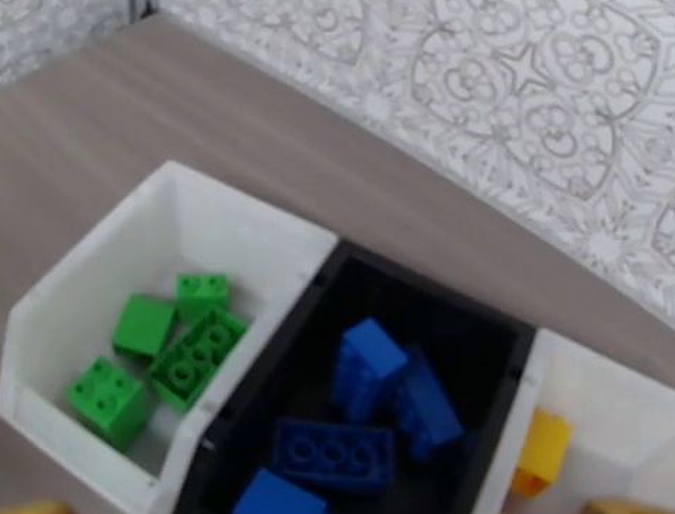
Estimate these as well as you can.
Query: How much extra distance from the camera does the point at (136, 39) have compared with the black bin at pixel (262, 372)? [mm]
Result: 332 millimetres.
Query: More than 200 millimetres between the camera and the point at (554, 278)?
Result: Yes.
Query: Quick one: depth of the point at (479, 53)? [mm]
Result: 454 millimetres.
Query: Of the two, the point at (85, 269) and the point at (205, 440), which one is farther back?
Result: The point at (85, 269).
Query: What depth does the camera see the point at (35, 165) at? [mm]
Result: 458 millimetres.
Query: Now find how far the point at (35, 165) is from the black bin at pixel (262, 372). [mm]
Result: 317 millimetres.
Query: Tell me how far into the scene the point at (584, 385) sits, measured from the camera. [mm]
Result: 306 millimetres.
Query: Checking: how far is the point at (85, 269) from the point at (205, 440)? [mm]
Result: 125 millimetres.
